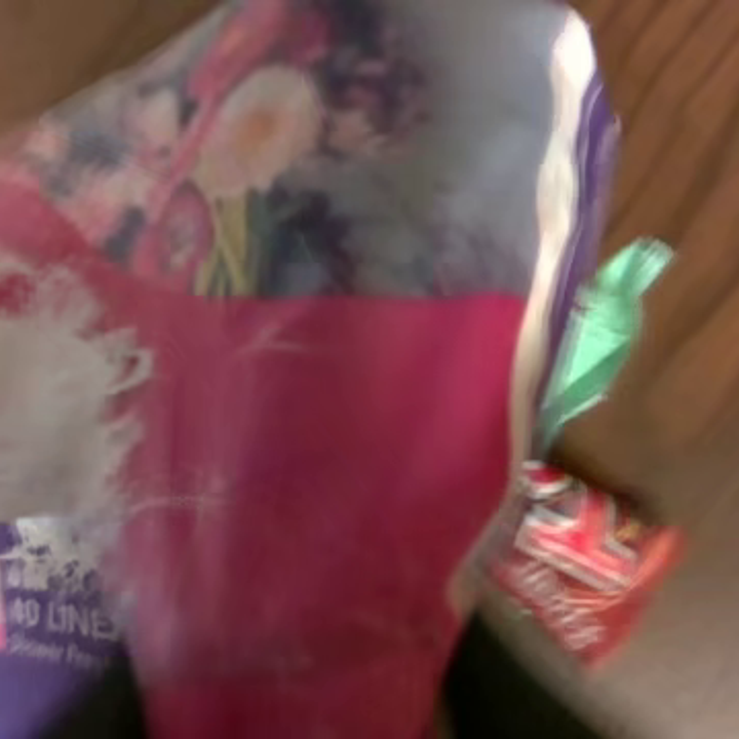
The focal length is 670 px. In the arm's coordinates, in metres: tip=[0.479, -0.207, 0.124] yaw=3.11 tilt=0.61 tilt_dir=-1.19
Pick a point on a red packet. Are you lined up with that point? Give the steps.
Red packet: at (581, 563)
Spot straight below the gripper: (403, 518)
Gap right in the picture ≈ 0.051 m
Gap up in the picture ≈ -0.007 m
Picture right, in the arm's axes = (cos(yaw), sin(yaw)) = (cos(3.11), sin(3.11)) = (-1.000, 0.032)
Picture up, in the arm's axes = (-sin(yaw), cos(yaw)) = (-0.032, -1.000)
Move = gap right * picture right + gap up * picture up = 0.051 * (-1.000, 0.032) + (-0.007) * (-0.032, -1.000) = (-0.051, 0.009) m
Goal = tip + move = (0.479, -0.207) + (-0.051, 0.009) = (0.428, -0.198) m
Distance to move = sqrt((-0.051)^2 + 0.009^2) = 0.052 m
Lined up (within 0.02 m)? 0.052 >= 0.02, so no
